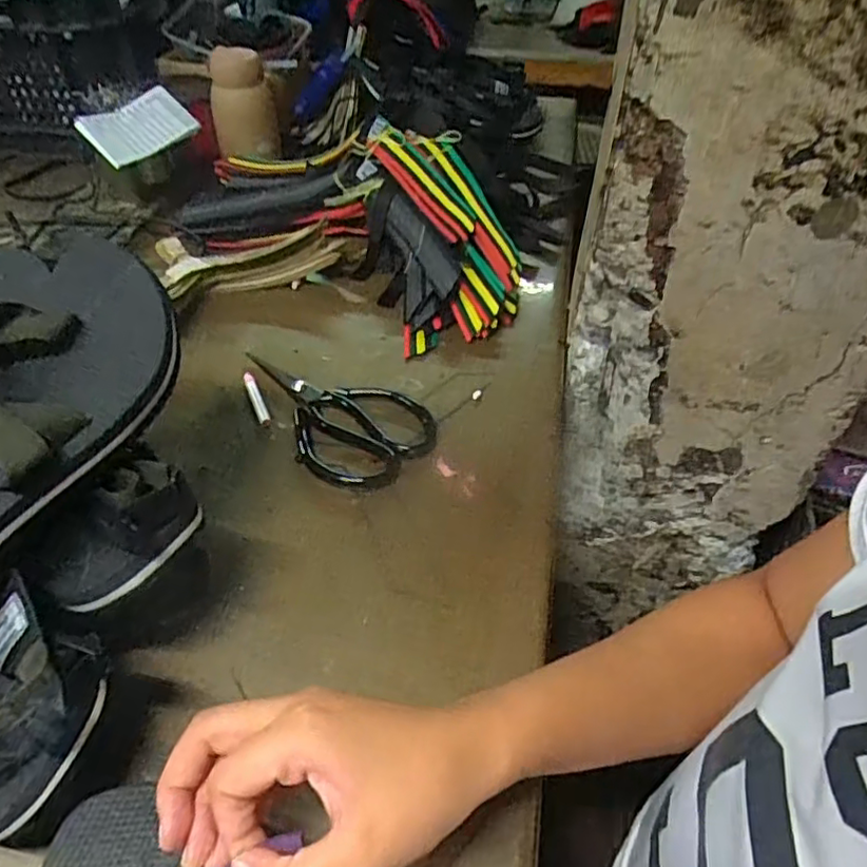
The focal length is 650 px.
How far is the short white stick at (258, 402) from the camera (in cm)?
52.5
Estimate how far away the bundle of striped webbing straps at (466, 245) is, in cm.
64.9
